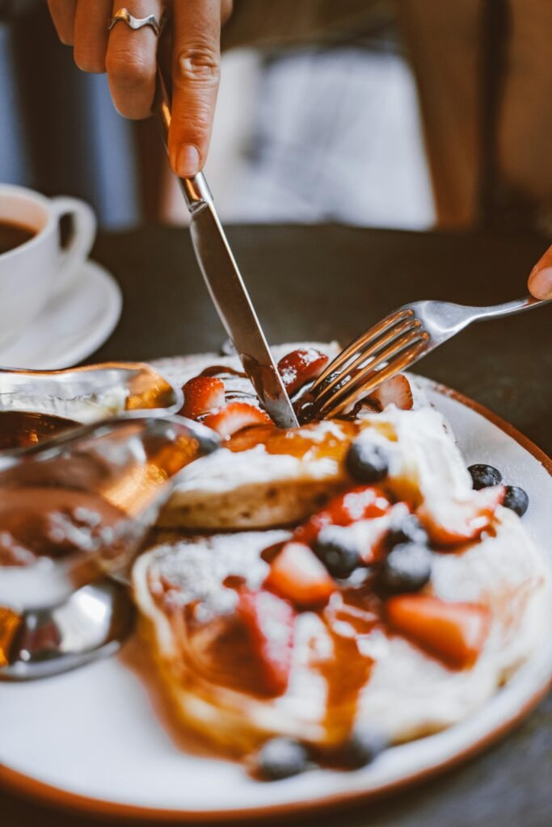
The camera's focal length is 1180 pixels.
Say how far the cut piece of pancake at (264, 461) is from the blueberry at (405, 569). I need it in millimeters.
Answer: 64 mm
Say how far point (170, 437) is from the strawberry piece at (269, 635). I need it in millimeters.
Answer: 64 mm
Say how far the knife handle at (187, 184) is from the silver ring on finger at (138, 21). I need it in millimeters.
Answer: 64 mm
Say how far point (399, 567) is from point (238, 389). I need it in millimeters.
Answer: 107 mm
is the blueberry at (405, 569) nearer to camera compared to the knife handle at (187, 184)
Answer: yes
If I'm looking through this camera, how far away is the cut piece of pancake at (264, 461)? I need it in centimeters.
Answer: 38.4 cm
